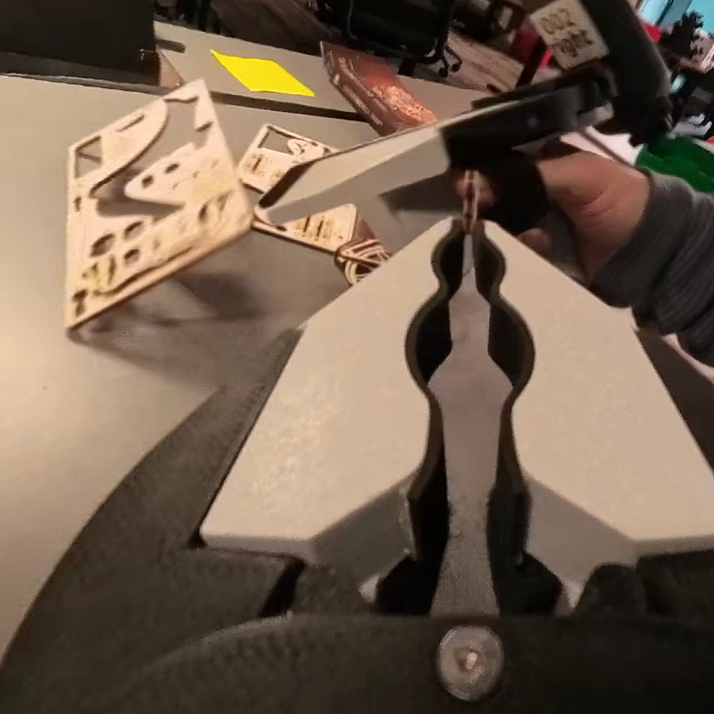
How much farther from the viewer is the spot at (209,329) than the spot at (281,374)? Answer: ~0.209 m
If I'm looking through this camera, how far away is the spot at (690,15)? Answer: ~3.650 m
What is the Euclidean distance between the spot at (448,491) and the spot at (690,15)? Answer: ~5.079 m
Taking 0.1 m as the threshold, is the spot at (448,491) beyond it from the camera? Yes or no? Answer: yes
